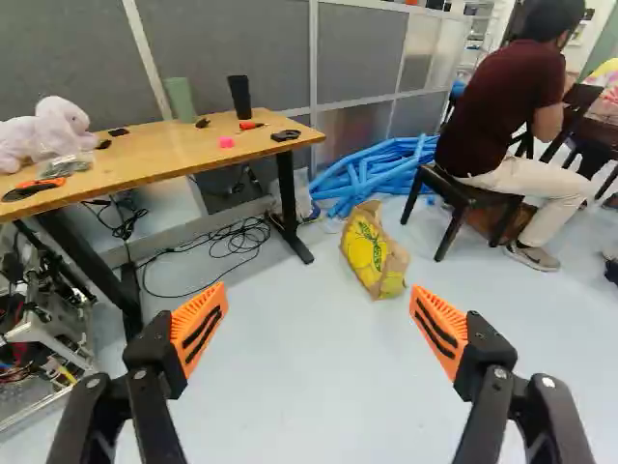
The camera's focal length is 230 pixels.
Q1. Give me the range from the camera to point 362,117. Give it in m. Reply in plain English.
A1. 1.87 m.

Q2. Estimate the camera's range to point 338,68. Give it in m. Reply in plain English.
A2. I'd estimate 1.50 m.

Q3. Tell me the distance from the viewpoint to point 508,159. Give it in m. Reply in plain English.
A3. I'd say 1.10 m.

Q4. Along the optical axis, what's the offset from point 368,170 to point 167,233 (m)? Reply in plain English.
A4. Estimated -0.55 m.

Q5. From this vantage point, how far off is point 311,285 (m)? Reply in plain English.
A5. I'd estimate 1.26 m.

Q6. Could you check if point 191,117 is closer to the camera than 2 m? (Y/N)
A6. Y

